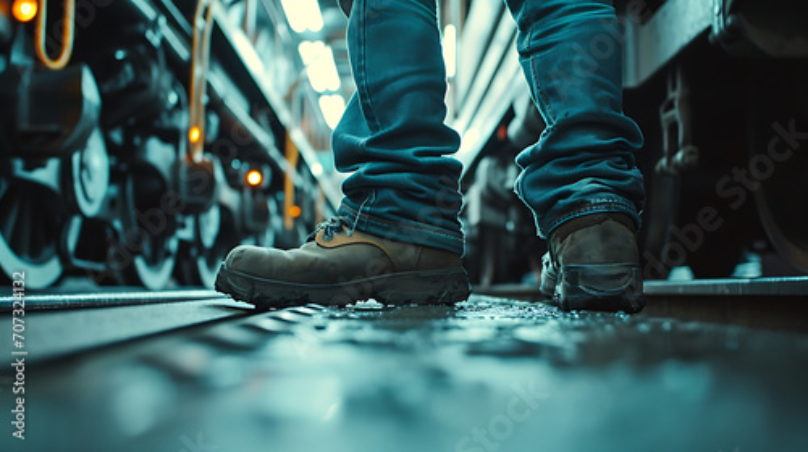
Prompt: Check whether the work boot at [343, 272] measures more than 2 inches from side to side.
Response: Yes.

Prompt: Find the depth of the jean cuff at [401, 230]. (Unit: inches) A rough figure will do. Tell me briefly.
Response: About 41 inches.

Prompt: How far does the work boot at [343, 272] extend at its longest? (Unit: inches) A rough figure will do. Tell me briefly.
Response: 12 inches.

Prompt: From the image, estimate how long the boot sole at [348, 291] really is. (Unit: inches) A rough figure will do. Tell me briefly.
Response: Probably 12 inches.

